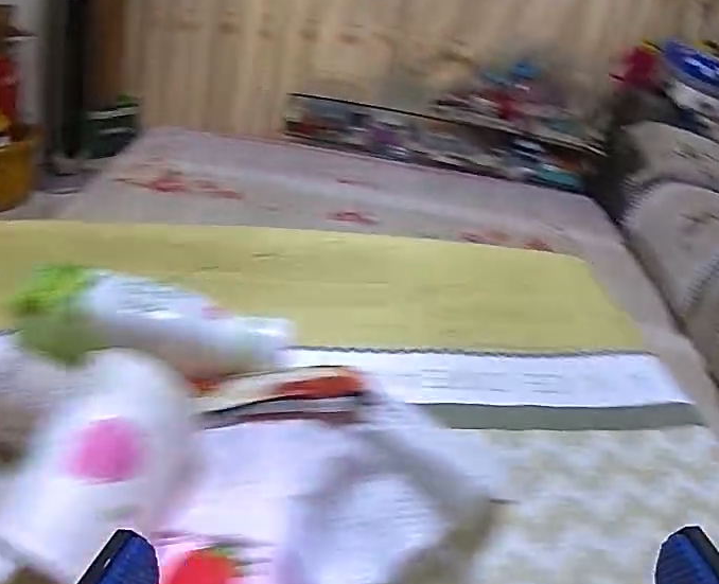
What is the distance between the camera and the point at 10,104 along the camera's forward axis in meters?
2.054

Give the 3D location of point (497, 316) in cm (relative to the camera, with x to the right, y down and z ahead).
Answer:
(9.9, 1.7, 46.0)

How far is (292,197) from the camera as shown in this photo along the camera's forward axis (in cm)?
203.2

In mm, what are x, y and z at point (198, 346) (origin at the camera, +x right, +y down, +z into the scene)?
(-84, 27, 333)

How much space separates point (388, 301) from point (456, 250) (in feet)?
0.286

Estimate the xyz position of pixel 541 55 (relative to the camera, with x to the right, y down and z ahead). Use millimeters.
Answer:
(789, -1070, 2708)

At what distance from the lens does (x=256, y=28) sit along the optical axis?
2663mm

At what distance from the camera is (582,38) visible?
2.633 meters

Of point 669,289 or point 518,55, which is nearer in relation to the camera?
point 669,289

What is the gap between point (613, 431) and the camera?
0.379 meters

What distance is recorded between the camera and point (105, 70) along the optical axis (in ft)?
8.222

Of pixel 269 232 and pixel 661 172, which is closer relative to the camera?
pixel 269 232

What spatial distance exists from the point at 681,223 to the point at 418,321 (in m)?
1.605

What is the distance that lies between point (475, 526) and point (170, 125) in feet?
9.269

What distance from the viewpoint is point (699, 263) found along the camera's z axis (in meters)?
1.588

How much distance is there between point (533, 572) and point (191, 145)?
235.2cm

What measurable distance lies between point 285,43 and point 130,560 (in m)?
2.867

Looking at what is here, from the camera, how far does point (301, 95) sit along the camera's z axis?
2678mm

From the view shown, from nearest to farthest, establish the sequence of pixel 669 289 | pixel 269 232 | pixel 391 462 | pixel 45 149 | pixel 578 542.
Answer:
1. pixel 391 462
2. pixel 578 542
3. pixel 269 232
4. pixel 669 289
5. pixel 45 149

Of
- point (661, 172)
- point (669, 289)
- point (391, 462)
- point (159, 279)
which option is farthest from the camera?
point (661, 172)

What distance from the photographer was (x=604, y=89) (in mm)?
2714

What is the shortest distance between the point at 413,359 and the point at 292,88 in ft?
8.525

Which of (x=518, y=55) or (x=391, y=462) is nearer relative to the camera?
(x=391, y=462)
